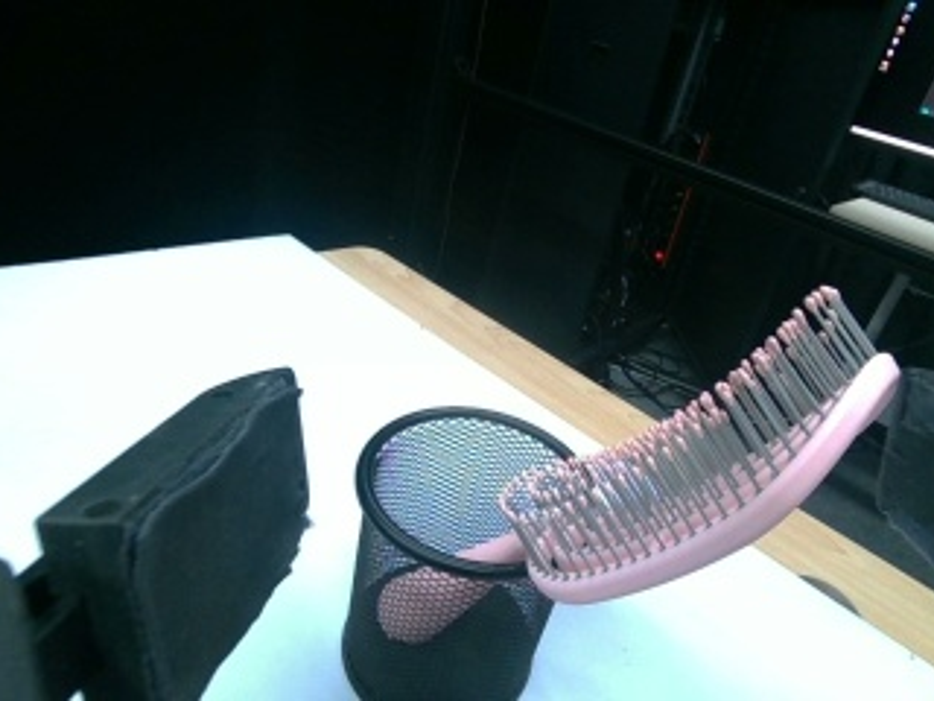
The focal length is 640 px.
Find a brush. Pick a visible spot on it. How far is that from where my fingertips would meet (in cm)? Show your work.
Where the fingertips would meet: pixel (588, 387), depth: about 11.2 cm
Brush: pixel (628, 515), depth: about 16.2 cm
Forward = object depth - fingertip depth = 16.2 - 11.2 = 5.0 cm
Right of the fingertips: about 1.4 cm
Down from the fingertips: about 3.6 cm
Distance = sqrt(forward^2 + right^2 + down^2) = sqrt(5.0^2 + 1.4^2 + 3.6^2) = 6.3 cm
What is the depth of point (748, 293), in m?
1.73
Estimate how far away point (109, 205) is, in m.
1.09
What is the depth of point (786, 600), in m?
0.36
